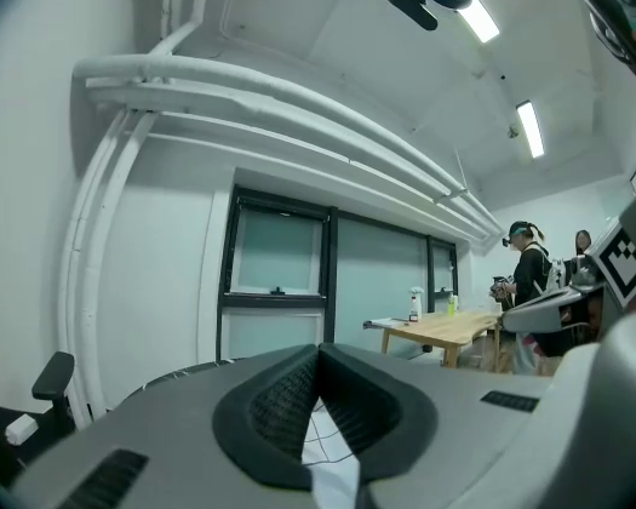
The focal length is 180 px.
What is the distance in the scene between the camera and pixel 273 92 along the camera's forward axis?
0.721m

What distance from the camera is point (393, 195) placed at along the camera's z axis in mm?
1730

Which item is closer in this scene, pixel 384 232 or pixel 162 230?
pixel 162 230

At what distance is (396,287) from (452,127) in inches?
95.09

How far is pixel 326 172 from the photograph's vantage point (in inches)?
55.41

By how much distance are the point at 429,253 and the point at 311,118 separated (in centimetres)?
232.2

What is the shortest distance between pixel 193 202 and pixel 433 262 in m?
2.829

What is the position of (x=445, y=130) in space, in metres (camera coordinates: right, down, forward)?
(1.848, -1.790, 2.022)

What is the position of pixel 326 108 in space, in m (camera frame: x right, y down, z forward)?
(0.048, -0.795, 0.834)

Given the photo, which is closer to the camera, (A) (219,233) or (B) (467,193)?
(A) (219,233)

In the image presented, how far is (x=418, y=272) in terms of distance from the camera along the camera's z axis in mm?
2293

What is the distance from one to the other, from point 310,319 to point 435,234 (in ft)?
7.036

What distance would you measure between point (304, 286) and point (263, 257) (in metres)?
0.432

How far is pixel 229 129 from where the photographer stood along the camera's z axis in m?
0.988

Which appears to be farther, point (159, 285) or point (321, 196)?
point (321, 196)

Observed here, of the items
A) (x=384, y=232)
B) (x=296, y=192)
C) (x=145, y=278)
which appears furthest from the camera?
(x=384, y=232)

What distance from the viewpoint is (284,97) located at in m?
0.754

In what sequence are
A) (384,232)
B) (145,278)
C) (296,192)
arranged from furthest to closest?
(384,232), (296,192), (145,278)

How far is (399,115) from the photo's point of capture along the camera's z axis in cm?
193.3

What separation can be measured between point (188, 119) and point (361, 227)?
1766 millimetres

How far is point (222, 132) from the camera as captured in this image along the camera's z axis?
3.320ft

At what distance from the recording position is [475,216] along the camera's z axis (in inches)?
87.58

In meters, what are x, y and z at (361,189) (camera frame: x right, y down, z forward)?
(0.392, -0.582, 1.563)
